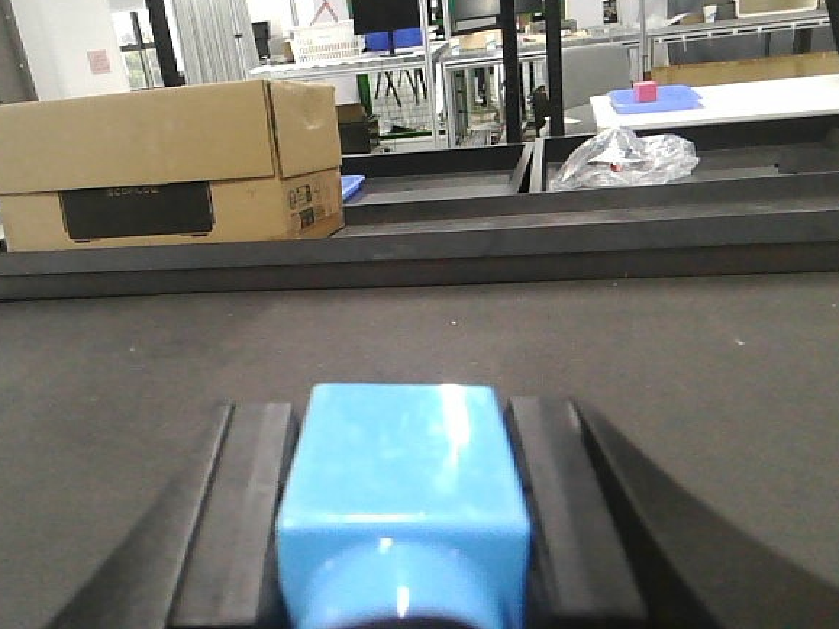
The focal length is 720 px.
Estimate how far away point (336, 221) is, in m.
1.187
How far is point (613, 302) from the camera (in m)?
0.842
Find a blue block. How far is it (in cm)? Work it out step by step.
Position in the image: (405, 477)
Edges: (280, 505), (529, 505)
Apparent span = 529 - 280 = 249 px
Actual span ~ 3.0 cm
Depth = focal length * actual span / apparent span = 720 * 3.0 / 249 = 8.7 cm
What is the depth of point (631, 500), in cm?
8.7
